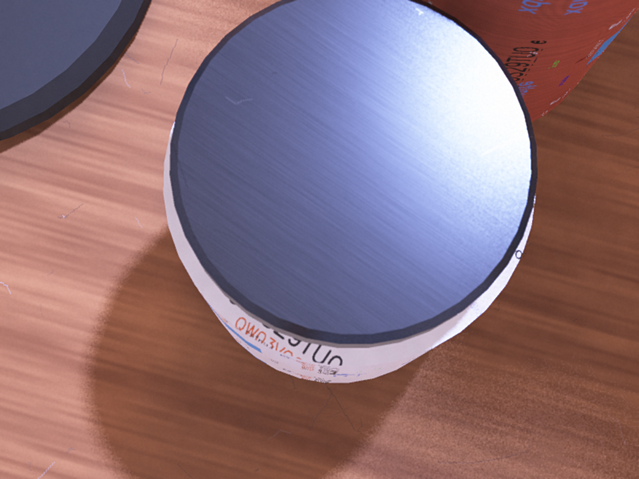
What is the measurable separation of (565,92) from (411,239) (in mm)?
124

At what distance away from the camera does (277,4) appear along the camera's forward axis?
0.786 ft

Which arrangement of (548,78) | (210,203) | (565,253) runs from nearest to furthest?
1. (210,203)
2. (548,78)
3. (565,253)

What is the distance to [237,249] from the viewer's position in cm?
22.8

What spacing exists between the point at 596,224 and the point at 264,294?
161mm

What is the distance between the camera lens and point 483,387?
0.339 m

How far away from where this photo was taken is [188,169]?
23.1 cm

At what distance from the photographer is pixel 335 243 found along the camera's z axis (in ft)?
0.752

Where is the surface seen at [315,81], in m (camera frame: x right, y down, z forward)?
(-0.001, -0.035, 0.236)

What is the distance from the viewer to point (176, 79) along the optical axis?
0.355 metres

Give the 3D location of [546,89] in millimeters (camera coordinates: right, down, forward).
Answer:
(67, -44, 310)

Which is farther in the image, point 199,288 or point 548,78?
point 548,78

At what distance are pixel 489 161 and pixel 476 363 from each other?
122 millimetres

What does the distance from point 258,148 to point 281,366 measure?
0.089 meters

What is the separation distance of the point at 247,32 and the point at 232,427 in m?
0.145

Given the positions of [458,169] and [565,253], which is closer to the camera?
[458,169]

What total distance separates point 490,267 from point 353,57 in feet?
0.184

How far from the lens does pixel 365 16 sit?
0.239 meters

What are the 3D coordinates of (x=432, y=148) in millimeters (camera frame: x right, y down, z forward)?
(25, -20, 233)

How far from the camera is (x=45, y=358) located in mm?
338

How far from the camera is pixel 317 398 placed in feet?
1.107

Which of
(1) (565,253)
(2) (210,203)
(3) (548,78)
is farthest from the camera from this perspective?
(1) (565,253)
